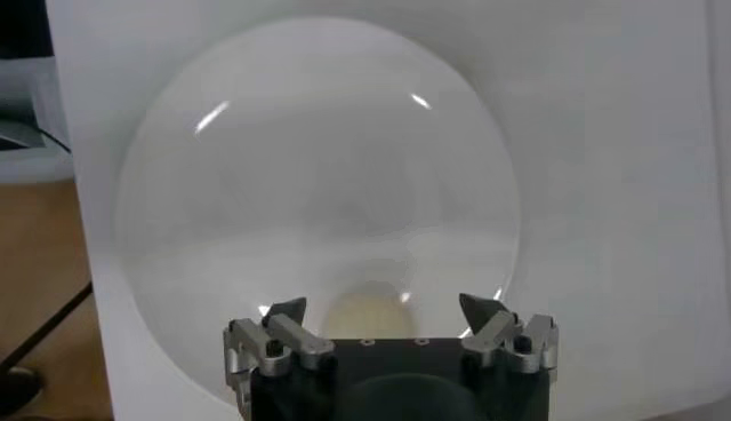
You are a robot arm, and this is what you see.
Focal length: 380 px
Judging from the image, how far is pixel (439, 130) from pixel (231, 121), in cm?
Estimated: 16.9 cm.

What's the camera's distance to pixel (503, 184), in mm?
Maybe 323 mm.

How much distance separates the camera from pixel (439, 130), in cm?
Roughly 32.0 cm.

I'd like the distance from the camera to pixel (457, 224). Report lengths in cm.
About 32.8 cm.

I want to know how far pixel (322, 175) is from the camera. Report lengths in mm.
Around 313 mm.

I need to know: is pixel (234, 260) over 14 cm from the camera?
Yes

